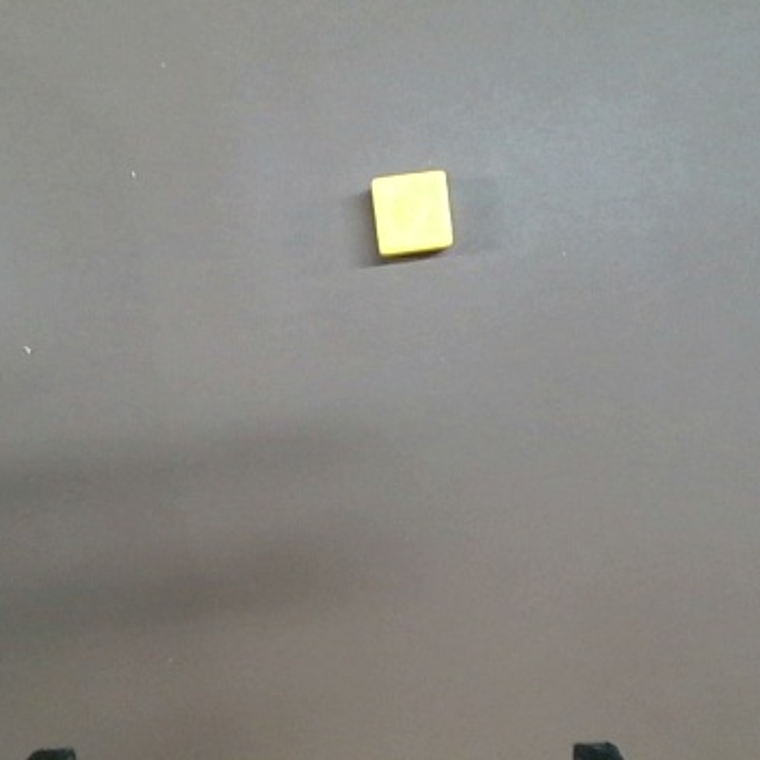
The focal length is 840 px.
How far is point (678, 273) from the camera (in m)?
0.604
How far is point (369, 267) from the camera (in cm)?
60.7
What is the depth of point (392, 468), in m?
0.633
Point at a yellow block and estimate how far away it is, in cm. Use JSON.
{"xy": [412, 200], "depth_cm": 55.6}
